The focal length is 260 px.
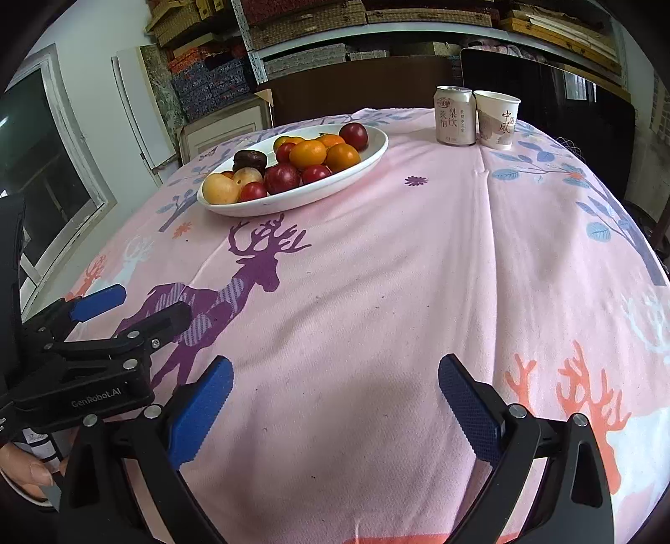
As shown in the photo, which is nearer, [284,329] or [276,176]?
[284,329]

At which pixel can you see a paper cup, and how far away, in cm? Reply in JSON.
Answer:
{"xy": [498, 119], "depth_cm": 24.9}

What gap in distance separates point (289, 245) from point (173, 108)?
1.635 metres

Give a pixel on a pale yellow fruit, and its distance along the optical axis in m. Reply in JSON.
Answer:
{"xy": [219, 188], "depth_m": 0.231}

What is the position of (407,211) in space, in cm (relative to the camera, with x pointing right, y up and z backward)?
(6.4, 6.7, -22.2)

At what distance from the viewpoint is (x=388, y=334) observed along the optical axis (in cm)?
14.9

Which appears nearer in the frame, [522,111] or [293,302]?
[293,302]

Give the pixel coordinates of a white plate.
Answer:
[369, 157]

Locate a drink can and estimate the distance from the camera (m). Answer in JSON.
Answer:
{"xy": [454, 114], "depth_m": 0.276}

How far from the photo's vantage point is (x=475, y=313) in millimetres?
141

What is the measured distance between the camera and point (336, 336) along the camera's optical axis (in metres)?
0.155

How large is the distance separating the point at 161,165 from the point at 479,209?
5.249 ft

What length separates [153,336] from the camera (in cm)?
10.5

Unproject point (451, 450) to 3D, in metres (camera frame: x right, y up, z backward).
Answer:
(0.054, -0.079, -0.095)

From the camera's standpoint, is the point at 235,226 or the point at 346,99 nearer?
the point at 235,226

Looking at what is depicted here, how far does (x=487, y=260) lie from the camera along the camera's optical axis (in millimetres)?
166

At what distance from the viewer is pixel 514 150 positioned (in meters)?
0.272

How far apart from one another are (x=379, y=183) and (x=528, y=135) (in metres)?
0.329

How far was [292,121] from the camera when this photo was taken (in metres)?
1.036

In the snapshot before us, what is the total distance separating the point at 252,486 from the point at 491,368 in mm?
142

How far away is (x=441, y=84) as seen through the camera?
75.3 cm
